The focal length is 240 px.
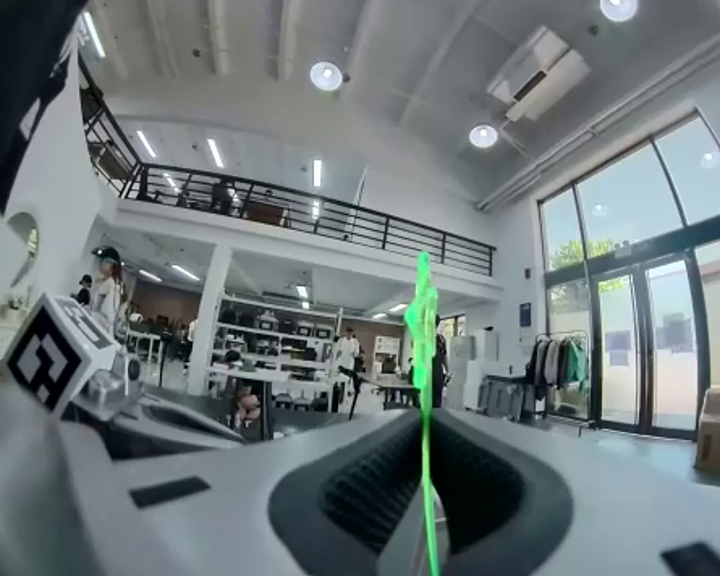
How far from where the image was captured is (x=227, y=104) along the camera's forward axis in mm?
4338

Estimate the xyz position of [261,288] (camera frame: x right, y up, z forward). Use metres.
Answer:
(-2.576, -0.023, 6.404)

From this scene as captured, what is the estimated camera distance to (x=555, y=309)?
12.016 feet

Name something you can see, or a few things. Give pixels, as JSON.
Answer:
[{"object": "star stick", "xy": [424, 413]}]

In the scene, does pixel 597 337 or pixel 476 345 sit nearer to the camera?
pixel 597 337

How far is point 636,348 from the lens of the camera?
202.6 cm

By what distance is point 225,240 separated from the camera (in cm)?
424.4

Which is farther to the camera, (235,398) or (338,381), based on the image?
(338,381)

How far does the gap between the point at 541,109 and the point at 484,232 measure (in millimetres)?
3126

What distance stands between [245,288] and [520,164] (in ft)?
23.378

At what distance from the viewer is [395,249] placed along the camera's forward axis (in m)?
4.864

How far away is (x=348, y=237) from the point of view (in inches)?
188.40

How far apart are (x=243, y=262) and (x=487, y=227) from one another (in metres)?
5.748

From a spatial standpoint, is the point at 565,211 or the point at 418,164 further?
the point at 418,164

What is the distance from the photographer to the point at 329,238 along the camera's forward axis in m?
4.433

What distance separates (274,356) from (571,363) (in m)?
4.973

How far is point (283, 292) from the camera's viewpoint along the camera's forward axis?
636.8 cm

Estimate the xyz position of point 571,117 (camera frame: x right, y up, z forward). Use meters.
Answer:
(3.675, 3.240, 2.799)
